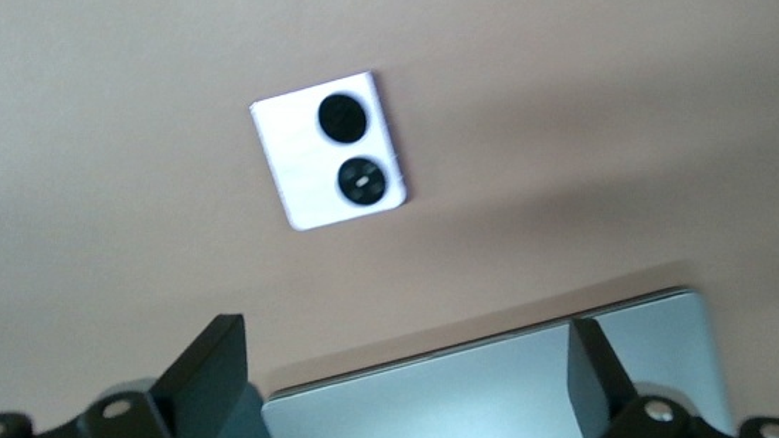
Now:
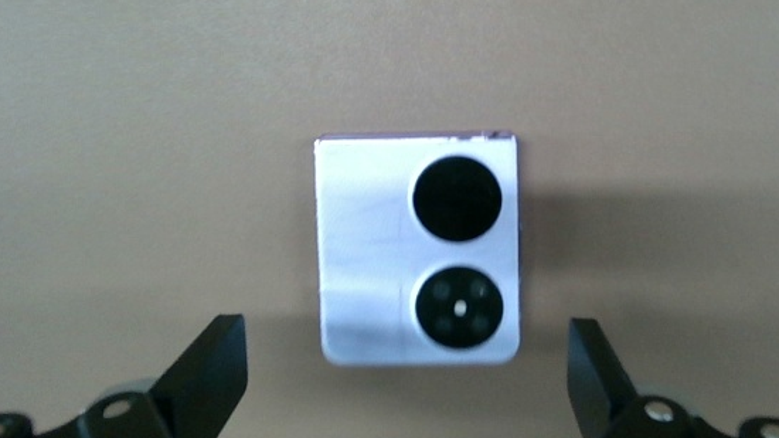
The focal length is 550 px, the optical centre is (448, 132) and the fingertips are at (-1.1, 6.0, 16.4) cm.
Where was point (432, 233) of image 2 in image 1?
[334, 142]
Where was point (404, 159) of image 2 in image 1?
[306, 103]
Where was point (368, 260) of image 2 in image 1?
[303, 166]
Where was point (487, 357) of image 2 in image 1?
[388, 205]
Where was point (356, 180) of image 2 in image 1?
[281, 122]
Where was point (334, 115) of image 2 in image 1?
[262, 85]
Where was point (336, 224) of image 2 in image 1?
[278, 150]
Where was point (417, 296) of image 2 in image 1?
[337, 180]
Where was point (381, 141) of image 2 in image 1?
[288, 96]
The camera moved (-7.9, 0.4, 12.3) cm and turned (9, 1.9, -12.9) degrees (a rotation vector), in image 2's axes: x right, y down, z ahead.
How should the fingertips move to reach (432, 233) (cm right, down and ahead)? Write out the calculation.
Same point in image 1: (334, 142)
Lens distortion: small
With the camera's turn undone = (334, 142) rotated by (-9, -1.9, 12.9) degrees = (304, 201)
Parallax in x = 304 - 432 = -128 px
Pixels from centre = 304 - 448 = -144 px
Depth = (focal length * move right - pixels from centre * move ahead) / parallax = (550 * (-7.9) - (-144) * 12.3) / (-128) = (-4345 - (-1771.2)) / (-128) = -2573.8 / (-128) = 20.1 cm
Right of the camera = (x - centre x) * depth / focal length = (432 - 448) * 20.1 / 550 = -0.6 cm
Down from the camera = (y - centre y) * depth / focal length = (233 - 132) * 20.1 / 550 = 3.7 cm
Offset = (right, down, depth) - fingertips = (-0.6, 3.7, 20.1) - (-1.1, 6.0, 16.4) = (0.5, -2.3, 3.7) cm
Between the fingers? no
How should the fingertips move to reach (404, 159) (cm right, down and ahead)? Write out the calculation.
Same point in image 1: (306, 103)
Lens distortion: small
With the camera's turn undone = (306, 103) rotated by (-9, -1.9, 12.9) degrees = (287, 156)
Parallax in x = 287 - 404 = -117 px
Pixels from centre = 287 - 448 = -161 px
Depth = (focal length * move right - pixels from centre * move ahead) / parallax = (550 * (-7.9) - (-161) * 12.3) / (-117) = (-4345 - (-1980.3)) / (-117) = -2364.7 / (-117) = 20.2 cm
Right of the camera = (x - centre x) * depth / focal length = (404 - 448) * 20.2 / 550 = -1.6 cm
Down from the camera = (y - centre y) * depth / focal length = (159 - 132) * 20.2 / 550 = 1.0 cm
Offset = (right, down, depth) - fingertips = (-1.6, 1.0, 20.2) - (-1.1, 6.0, 16.4) = (-0.5, -5.0, 3.8) cm
Between the fingers? no
